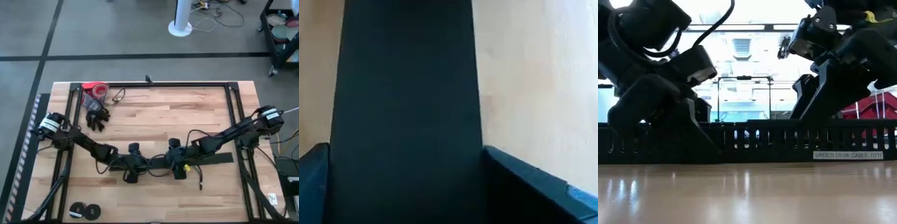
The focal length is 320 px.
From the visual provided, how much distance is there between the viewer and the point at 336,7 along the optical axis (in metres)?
0.161

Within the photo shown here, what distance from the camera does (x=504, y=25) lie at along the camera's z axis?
17.7cm

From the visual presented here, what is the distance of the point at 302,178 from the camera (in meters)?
0.073

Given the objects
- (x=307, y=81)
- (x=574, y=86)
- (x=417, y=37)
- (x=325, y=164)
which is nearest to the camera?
(x=325, y=164)

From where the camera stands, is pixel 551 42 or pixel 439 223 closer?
pixel 439 223

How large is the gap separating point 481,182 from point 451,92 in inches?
1.12

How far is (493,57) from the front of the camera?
16.9 cm

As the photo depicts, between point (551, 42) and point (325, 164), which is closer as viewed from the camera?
point (325, 164)

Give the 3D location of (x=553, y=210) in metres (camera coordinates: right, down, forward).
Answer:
(0.021, 0.021, 0.072)

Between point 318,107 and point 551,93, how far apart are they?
0.114m

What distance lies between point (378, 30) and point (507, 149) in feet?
0.270

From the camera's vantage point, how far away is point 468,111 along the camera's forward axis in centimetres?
10.1

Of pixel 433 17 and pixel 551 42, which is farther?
pixel 551 42

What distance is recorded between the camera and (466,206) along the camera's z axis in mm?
90

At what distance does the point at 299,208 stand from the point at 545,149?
119mm

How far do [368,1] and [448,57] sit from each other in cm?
3.6

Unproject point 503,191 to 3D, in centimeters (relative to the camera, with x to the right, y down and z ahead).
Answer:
(1.4, 2.2, 9.1)

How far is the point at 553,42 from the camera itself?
179 mm

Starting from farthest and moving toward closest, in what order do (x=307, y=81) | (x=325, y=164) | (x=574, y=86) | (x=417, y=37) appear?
(x=574, y=86) > (x=307, y=81) > (x=417, y=37) > (x=325, y=164)

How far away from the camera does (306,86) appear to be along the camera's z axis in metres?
0.143

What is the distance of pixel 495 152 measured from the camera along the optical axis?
10.3 cm

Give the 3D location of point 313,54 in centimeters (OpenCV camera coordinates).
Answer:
(-6.8, -2.9, 14.9)
